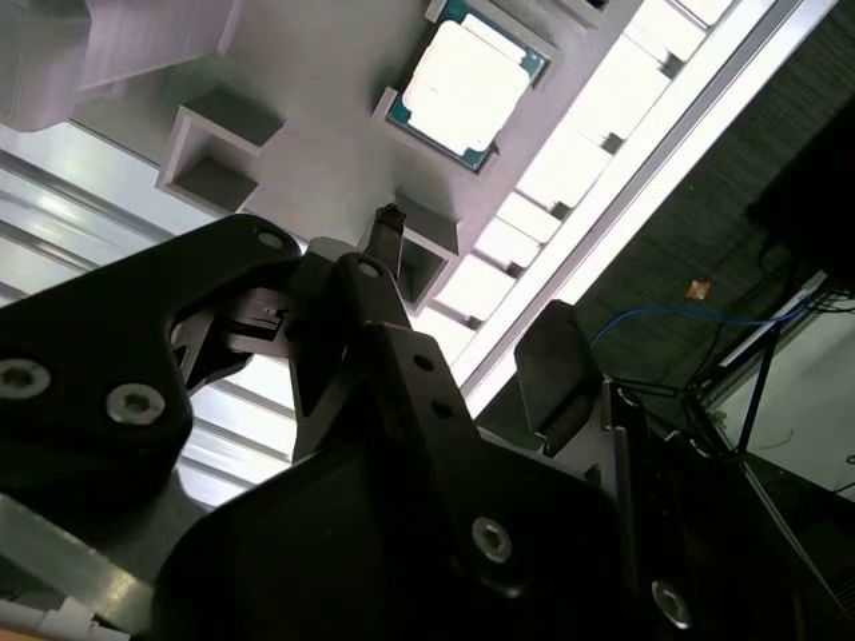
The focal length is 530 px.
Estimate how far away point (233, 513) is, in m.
0.061
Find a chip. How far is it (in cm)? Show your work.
Position in the image: (466, 84)
Opposite edges: (430, 141), (499, 30)
Size in the image = √((499 - 430)² + (141 - 30)²) = 131 px
Physical size ≈ 5.1 cm
Distance from the camera = focal length × physical size / size in the image = 530 × 5.1 / 131 = 20.6 cm
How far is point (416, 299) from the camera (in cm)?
24.8
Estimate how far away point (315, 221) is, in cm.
26.5
